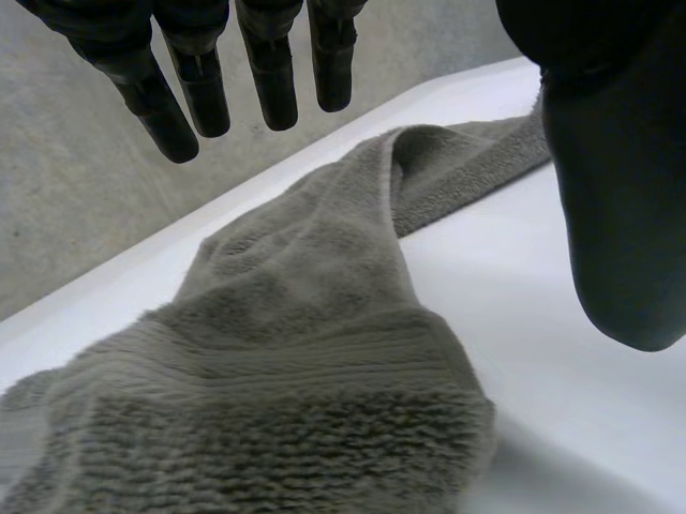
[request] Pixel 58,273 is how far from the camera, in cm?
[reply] 64.9 centimeters
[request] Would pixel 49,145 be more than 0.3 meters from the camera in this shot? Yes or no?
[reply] yes
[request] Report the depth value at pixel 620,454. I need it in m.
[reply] 0.122 meters
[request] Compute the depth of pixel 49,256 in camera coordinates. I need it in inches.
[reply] 25.1 inches
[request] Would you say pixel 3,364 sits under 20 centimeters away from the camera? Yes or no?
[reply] no
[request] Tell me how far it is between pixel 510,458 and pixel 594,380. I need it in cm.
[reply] 4.2 centimeters
